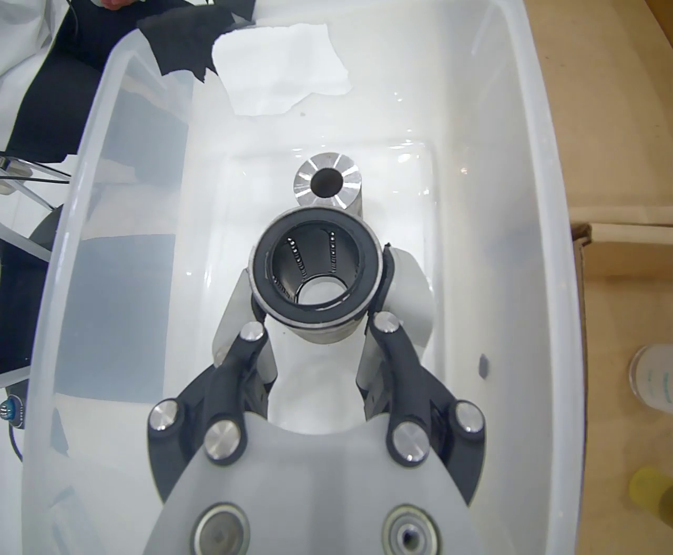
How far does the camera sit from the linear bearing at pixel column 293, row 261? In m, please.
0.122 m
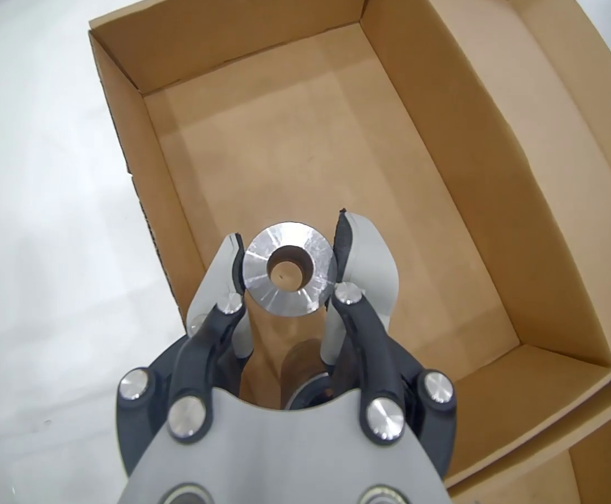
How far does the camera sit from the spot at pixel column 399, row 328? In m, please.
0.198 m
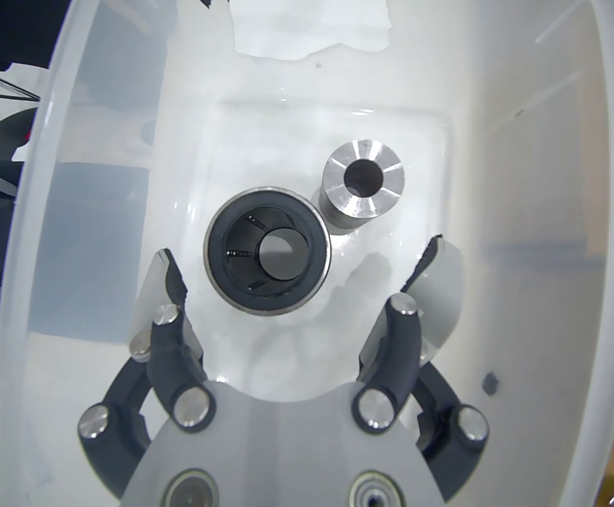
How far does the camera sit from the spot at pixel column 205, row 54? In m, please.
0.134 m
